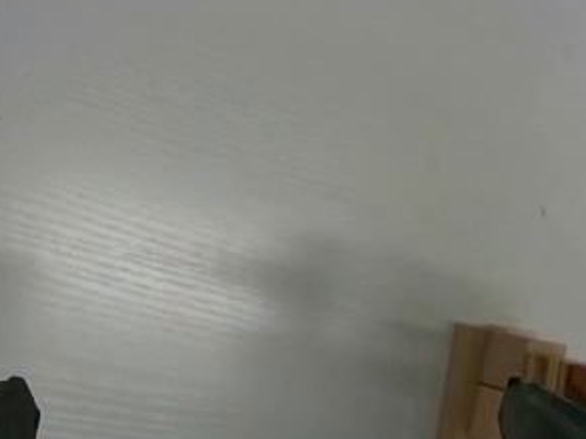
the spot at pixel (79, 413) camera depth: 13.0 in.
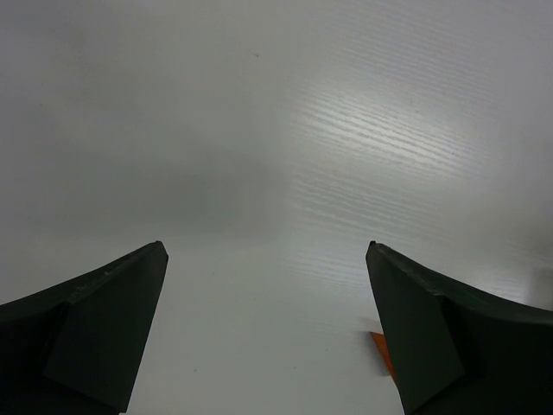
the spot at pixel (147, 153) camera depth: 9.0 in.
